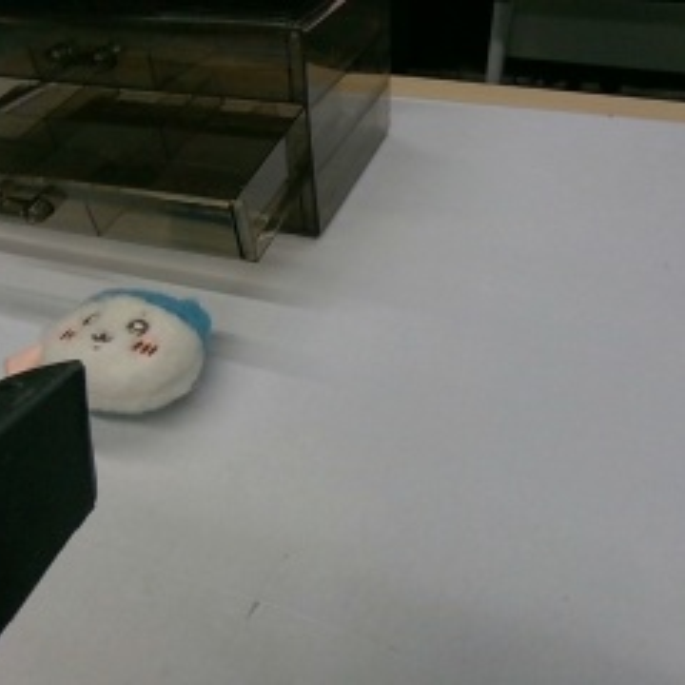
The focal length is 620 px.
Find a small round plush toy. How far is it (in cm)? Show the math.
Location: (132, 335)
Edge pixels: (40, 337), (200, 363)
Size in pixels = sqrt((200 - 40)^2 + (363 - 337)^2) = 162 px
Real size ≈ 6.4 cm
Distance = focal length * real size / size in pixels = 620 * 6.4 / 162 = 24.5 cm
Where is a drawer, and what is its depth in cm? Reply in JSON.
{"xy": [166, 169], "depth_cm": 31.6}
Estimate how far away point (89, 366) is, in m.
0.221
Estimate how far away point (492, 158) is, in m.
0.379
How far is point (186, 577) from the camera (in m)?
0.192
